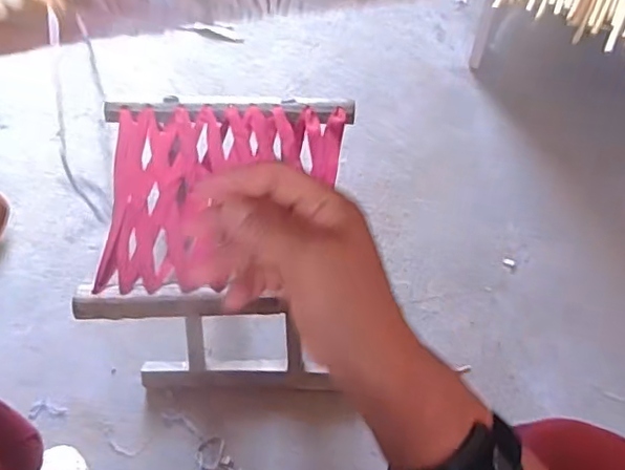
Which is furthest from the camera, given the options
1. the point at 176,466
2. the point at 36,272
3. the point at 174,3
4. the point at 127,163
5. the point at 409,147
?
the point at 174,3

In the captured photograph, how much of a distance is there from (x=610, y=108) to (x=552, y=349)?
49.2 cm

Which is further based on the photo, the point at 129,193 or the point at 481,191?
the point at 481,191

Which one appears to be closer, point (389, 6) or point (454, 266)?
point (454, 266)

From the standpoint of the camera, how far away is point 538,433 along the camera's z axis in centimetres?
40.6

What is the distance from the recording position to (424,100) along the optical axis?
3.605 ft

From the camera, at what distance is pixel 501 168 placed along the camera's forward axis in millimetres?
1011

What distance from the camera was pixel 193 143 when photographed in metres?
0.683

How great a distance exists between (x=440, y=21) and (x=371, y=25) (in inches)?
5.18

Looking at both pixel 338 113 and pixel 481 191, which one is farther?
pixel 481 191

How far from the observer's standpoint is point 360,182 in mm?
1017

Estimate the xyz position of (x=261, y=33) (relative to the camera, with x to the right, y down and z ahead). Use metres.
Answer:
(-0.096, -0.382, 1.162)

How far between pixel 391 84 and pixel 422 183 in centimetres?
21.7

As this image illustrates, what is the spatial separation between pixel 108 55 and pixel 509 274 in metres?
0.786

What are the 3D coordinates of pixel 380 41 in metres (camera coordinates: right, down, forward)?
(0.127, -0.364, 1.155)

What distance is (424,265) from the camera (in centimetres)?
94.8

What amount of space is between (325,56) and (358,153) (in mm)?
214

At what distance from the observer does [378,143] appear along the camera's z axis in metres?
1.052

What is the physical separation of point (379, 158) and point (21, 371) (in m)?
0.639

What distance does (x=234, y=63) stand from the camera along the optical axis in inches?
44.67

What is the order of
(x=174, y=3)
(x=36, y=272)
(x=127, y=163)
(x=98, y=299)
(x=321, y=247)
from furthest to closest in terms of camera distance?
(x=174, y=3)
(x=36, y=272)
(x=127, y=163)
(x=98, y=299)
(x=321, y=247)

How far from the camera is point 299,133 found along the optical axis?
2.262ft

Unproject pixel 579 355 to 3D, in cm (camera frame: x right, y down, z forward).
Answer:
(38.2, 17.2, 87.8)
